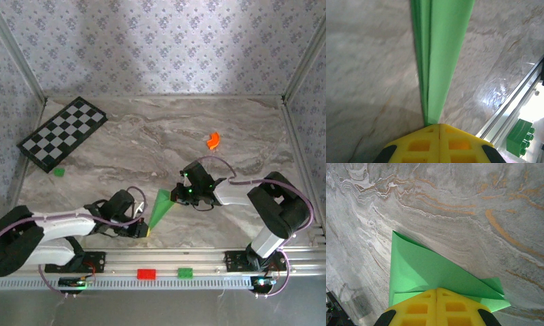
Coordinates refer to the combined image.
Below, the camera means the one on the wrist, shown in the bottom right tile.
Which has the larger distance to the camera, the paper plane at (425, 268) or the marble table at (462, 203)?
The paper plane is the more distant one.

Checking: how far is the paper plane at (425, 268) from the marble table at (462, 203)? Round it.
~2 inches

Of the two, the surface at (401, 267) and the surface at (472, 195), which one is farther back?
The surface at (401, 267) is the farther one.

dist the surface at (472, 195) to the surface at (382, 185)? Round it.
I get 3 inches.

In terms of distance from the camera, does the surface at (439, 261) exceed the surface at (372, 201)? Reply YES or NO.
NO

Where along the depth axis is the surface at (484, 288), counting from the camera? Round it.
Around 3 inches.

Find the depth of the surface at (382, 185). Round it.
About 4 inches.

